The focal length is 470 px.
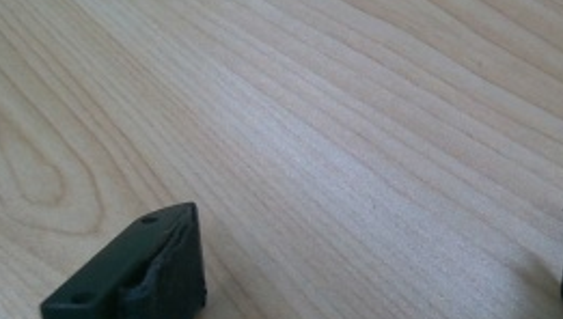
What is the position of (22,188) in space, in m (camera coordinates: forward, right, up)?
(0.129, -0.065, -0.008)

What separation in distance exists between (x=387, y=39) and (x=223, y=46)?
0.050 metres

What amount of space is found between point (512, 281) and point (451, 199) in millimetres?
25

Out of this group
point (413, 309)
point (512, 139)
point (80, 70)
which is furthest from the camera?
point (80, 70)

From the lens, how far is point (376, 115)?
0.131m

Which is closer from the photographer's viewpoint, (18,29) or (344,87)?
(344,87)

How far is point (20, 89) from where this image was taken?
0.485 feet

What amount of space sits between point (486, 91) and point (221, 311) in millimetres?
94

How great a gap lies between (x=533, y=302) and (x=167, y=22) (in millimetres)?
133

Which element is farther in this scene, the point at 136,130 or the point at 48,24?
the point at 48,24

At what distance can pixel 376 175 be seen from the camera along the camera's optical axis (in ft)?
0.396

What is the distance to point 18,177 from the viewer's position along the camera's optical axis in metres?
0.131

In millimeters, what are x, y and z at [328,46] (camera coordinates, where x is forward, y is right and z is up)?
(146, 15, 35)

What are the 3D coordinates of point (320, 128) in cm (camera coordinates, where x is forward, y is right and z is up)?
(13.0, 1.1, 0.9)

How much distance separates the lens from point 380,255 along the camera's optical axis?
109mm

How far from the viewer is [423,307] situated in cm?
10.1

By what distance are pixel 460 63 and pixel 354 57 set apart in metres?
0.032

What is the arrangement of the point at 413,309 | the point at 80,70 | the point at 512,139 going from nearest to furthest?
the point at 413,309 < the point at 512,139 < the point at 80,70

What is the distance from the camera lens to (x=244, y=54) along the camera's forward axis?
0.481 ft

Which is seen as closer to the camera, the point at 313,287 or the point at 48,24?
the point at 313,287

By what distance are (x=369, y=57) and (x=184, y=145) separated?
0.060 metres

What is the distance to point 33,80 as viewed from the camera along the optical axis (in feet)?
0.490

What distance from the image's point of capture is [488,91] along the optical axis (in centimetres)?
13.1
